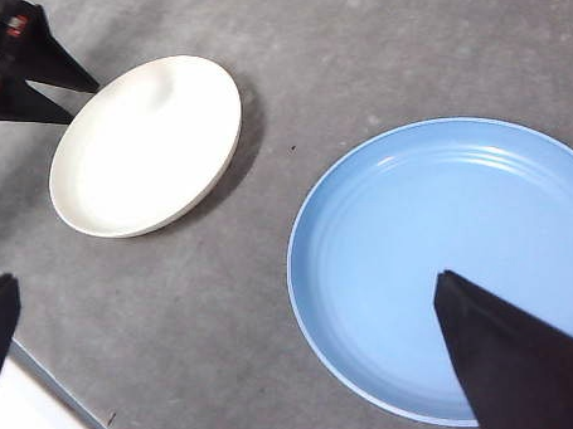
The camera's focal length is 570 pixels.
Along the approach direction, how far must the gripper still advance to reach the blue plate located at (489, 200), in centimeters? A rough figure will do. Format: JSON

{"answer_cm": 23}

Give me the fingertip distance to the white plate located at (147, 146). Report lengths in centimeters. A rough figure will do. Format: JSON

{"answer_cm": 43}

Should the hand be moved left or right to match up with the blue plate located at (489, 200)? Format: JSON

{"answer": "right"}

